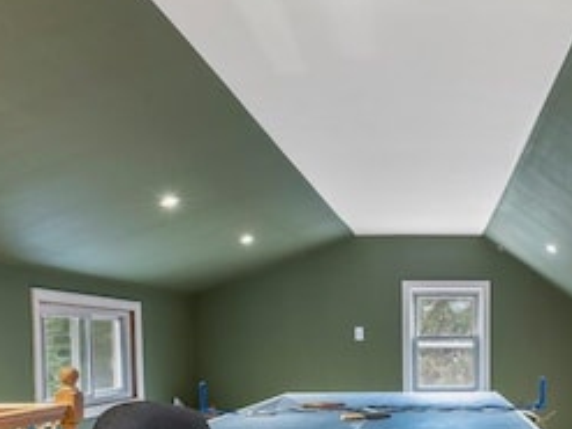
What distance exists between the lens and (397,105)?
118 inches

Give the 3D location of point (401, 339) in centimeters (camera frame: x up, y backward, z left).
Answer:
(-119, -630, -111)

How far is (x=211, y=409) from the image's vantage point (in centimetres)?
634

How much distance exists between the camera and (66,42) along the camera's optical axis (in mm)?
2315

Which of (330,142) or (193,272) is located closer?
(330,142)

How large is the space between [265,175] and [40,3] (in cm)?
202

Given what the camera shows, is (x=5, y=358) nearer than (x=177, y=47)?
No

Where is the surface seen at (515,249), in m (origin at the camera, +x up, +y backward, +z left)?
(-0.29, -5.79, -2.04)

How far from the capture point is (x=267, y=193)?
436 centimetres

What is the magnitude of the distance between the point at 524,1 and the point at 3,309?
331 centimetres

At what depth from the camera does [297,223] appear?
5330 mm

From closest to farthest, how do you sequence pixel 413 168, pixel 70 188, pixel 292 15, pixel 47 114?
pixel 292 15 < pixel 47 114 < pixel 70 188 < pixel 413 168

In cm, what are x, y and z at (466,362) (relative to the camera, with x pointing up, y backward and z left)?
(-141, -618, -172)

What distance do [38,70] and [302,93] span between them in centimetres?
98

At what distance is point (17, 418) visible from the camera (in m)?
2.52

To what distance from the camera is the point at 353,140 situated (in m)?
3.55

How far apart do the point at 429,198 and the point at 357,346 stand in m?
2.11

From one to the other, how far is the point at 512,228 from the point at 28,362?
3443mm

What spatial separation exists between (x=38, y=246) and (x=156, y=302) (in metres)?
2.06

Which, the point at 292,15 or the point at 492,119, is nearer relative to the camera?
the point at 292,15

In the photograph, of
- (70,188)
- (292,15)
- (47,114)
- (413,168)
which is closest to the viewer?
(292,15)

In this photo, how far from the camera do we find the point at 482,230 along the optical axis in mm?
6049

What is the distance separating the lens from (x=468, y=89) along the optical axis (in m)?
2.75
